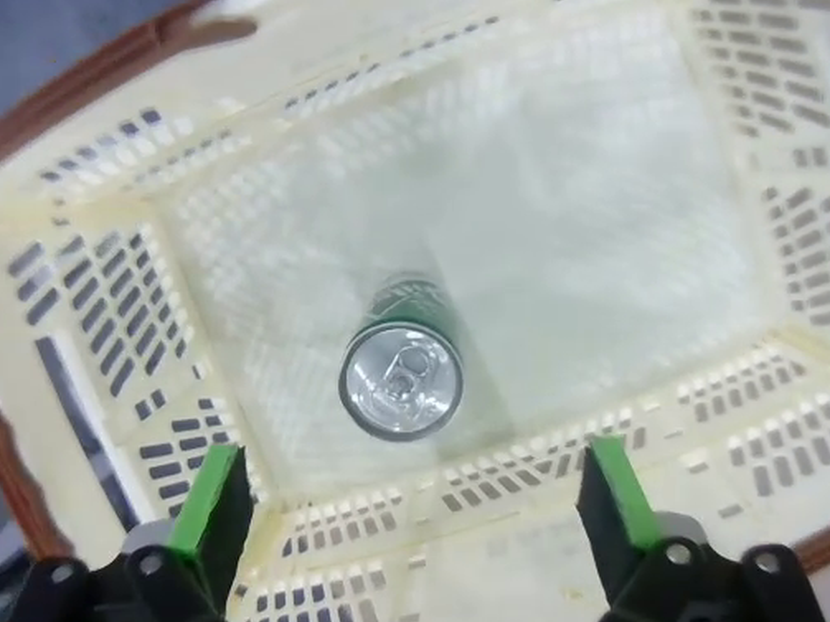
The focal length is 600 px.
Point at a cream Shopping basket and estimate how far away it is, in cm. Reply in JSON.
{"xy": [594, 101], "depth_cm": 33.0}
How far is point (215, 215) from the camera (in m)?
0.371
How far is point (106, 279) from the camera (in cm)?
30.3
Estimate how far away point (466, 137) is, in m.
0.344
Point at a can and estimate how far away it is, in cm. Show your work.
Pixel: (400, 372)
Opposite edges: (356, 333), (460, 390)
Apparent span = √((460 - 356)² + (390 - 333)²) = 119 px
Actual span ≈ 4.8 cm
Depth = focal length · actual span / apparent span = 600 · 4.8 / 119 = 24.2 cm
